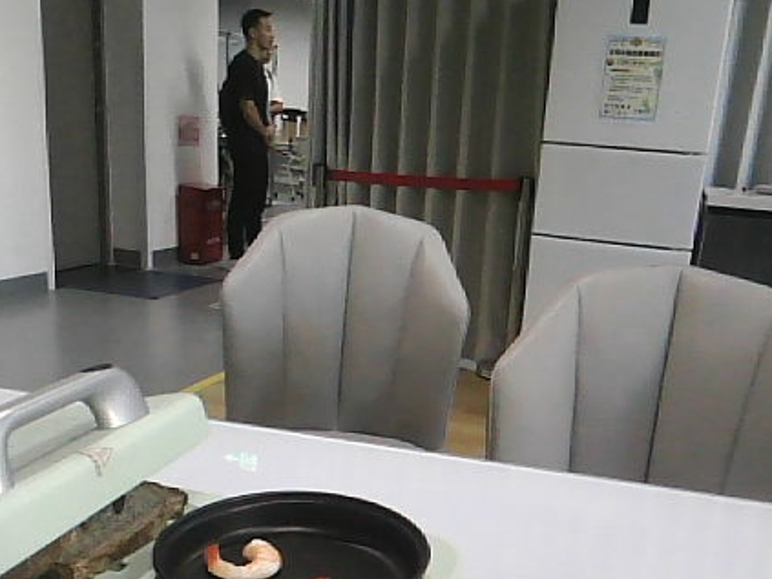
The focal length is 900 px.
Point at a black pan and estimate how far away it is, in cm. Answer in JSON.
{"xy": [342, 539], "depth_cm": 60.8}
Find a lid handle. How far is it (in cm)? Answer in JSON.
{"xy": [106, 389], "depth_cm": 53.8}
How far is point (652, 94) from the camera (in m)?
3.067
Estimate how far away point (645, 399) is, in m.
1.360
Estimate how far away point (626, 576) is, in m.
0.718
